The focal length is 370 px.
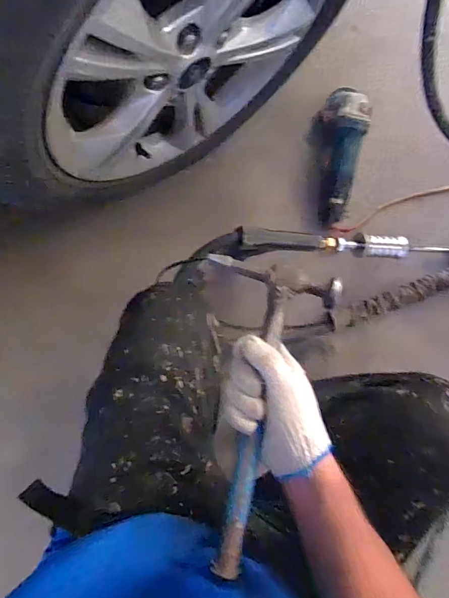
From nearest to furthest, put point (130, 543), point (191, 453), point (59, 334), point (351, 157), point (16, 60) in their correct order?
point (16, 60), point (130, 543), point (191, 453), point (351, 157), point (59, 334)

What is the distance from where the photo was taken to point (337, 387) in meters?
0.45

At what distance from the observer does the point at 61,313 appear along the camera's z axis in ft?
2.85

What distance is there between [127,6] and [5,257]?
23.34 inches

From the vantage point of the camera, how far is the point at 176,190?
0.80 metres

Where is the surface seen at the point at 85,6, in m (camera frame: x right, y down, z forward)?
(-0.108, -0.228, 0.286)

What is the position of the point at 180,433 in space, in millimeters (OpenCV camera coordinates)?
(-58, 177, 483)

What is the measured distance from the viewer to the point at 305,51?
0.63 m

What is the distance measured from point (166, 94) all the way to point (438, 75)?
3.059 ft

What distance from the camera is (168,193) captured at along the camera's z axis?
0.81 meters

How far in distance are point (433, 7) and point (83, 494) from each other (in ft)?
2.45

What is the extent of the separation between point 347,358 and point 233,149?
19.86 inches

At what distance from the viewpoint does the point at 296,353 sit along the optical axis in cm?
77.8

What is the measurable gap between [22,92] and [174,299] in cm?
28.6

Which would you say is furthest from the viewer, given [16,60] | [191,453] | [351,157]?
[351,157]

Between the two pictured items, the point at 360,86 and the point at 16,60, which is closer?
the point at 16,60

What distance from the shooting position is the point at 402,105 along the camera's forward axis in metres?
0.82

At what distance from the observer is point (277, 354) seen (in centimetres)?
34.7

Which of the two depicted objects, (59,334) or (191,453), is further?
(59,334)

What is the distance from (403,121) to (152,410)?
2.695 feet

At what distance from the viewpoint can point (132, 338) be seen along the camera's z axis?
1.646 feet

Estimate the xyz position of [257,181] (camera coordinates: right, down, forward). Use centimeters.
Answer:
(7.1, -25.2, 78.5)

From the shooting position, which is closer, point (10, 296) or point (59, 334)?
point (10, 296)
